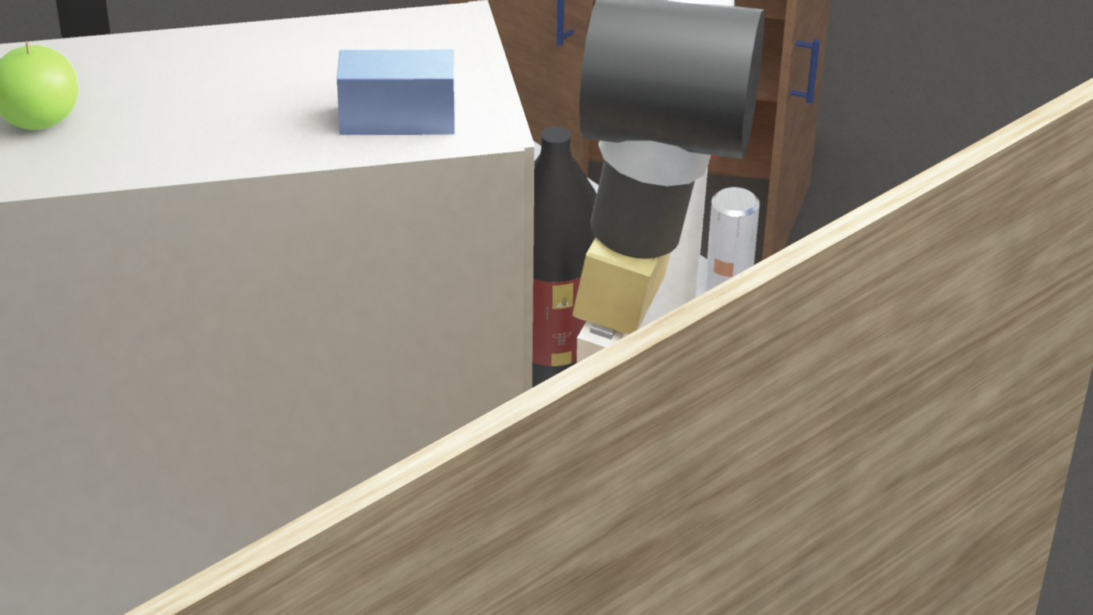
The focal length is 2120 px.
Query: Distance between the point at (766,241) and the box located at (396,92) please
Report lengths in m.
Result: 1.72 metres
Query: Next: the can located at (731,235) or the box located at (396,92), which is closer to the camera?
Result: The box
Query: Find out if the point at (853,326) is farther than 0.9 metres from the camera
Result: Yes
Query: Looking from the camera, how much further away is the point at (80,29) than the point at (48,442)? Report lengths in m.
Result: 1.80 metres
Query: Estimate how far from the lens the point at (344,186) is. Report lengths in m.
Result: 1.72 metres
Query: Going by depth from the camera, is the point at (766,241) the nearer one relative to the point at (550,249)?
Result: No
